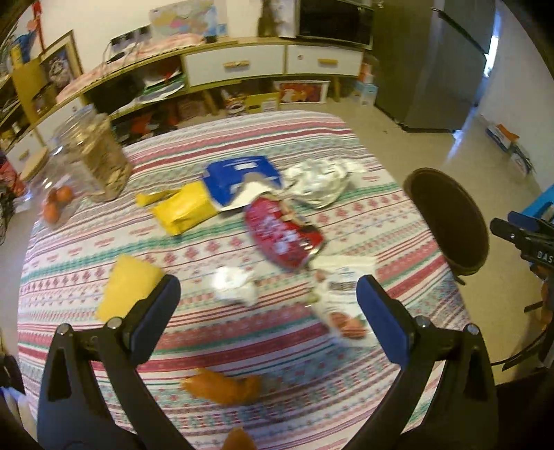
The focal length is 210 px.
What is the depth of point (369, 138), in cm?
92.1
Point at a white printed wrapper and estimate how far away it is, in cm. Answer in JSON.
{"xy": [341, 294], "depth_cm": 19.5}
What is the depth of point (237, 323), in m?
0.19
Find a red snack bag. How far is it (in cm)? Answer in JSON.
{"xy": [282, 233], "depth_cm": 20.1}
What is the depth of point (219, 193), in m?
0.25
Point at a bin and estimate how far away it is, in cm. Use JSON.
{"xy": [448, 219], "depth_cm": 40.6}
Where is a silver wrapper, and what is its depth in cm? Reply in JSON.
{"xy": [317, 182], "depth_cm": 24.2}
